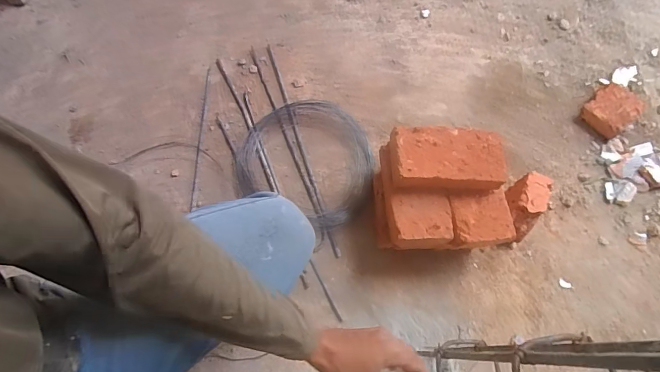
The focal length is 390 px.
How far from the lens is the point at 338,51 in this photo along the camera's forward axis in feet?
3.221

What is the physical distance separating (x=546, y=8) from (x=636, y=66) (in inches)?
10.99

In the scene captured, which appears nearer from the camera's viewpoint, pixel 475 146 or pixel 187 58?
pixel 475 146

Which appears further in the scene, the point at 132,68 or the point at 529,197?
the point at 132,68

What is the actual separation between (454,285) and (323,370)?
1.465ft

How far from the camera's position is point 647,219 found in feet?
2.838

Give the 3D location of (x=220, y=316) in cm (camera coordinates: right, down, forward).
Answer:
(-11.4, 13.6, 40.1)

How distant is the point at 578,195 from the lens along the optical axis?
88.3 cm

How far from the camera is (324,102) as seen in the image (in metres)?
0.878

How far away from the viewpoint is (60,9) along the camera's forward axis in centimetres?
95.4

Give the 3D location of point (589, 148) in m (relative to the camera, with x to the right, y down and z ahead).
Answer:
(0.624, -0.089, 0.926)

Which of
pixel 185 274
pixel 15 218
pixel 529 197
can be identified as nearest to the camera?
pixel 15 218

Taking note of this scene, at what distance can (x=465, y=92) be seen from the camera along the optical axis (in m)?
0.967

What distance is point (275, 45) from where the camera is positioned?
969 millimetres

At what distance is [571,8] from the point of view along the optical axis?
108.2 centimetres

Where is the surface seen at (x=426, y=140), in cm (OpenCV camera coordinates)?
(16.9, -8.0, 67.6)

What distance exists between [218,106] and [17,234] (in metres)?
0.646

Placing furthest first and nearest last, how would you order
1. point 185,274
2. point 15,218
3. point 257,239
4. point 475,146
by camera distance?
point 475,146, point 257,239, point 185,274, point 15,218

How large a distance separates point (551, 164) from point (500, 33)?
0.396m

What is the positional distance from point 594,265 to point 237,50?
0.945m

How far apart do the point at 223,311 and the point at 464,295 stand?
541 mm

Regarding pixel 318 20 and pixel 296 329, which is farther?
pixel 318 20

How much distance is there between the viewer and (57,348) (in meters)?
0.427
